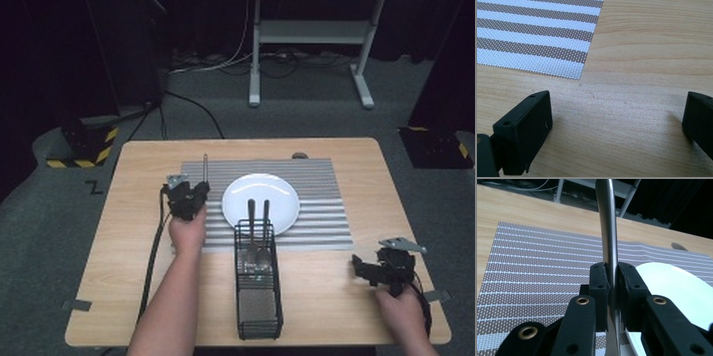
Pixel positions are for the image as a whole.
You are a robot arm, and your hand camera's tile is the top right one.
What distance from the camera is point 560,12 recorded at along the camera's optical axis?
15.3cm

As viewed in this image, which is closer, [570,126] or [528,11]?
[570,126]

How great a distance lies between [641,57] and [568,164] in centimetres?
9.1

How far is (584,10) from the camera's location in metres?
0.154

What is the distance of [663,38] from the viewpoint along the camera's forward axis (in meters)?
0.134

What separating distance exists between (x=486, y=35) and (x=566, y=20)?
70mm

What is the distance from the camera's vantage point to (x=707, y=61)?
121 mm

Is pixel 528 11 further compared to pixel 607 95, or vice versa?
pixel 528 11

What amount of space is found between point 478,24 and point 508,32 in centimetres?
3.3

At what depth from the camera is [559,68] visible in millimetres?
122

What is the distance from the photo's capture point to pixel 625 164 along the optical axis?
89 millimetres

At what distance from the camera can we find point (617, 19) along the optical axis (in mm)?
147

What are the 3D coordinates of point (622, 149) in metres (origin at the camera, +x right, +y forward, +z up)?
(0.016, 0.093, -0.036)

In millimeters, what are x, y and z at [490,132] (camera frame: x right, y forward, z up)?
(-65, 102, -27)

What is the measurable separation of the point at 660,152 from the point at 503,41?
0.478 ft

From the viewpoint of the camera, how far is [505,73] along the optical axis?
0.122 metres

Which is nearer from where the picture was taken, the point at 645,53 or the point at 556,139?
the point at 556,139
